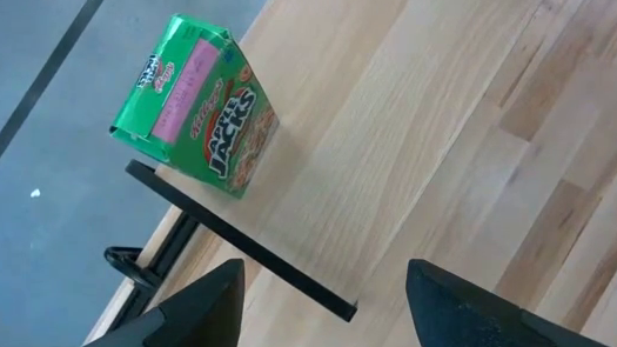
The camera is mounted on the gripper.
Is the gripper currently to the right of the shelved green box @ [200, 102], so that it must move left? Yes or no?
Yes.

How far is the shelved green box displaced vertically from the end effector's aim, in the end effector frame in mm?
41 mm up.

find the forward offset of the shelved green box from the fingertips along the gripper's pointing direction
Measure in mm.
109 mm.

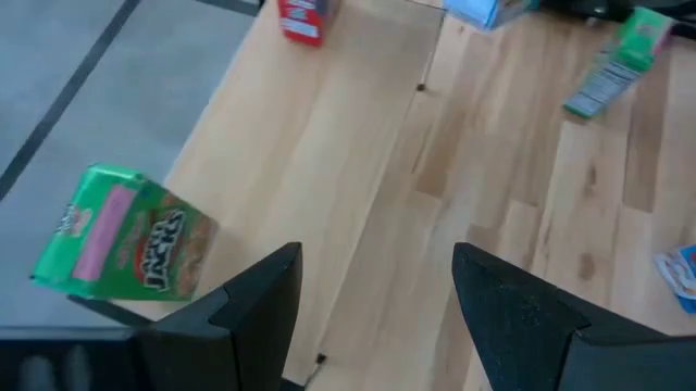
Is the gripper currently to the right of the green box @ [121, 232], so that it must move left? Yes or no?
Yes.

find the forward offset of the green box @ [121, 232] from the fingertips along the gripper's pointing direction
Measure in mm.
87 mm.

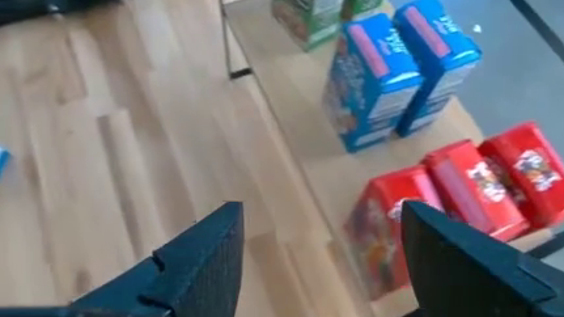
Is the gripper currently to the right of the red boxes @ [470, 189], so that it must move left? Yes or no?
No.

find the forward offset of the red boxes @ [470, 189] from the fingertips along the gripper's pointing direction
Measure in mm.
167 mm.

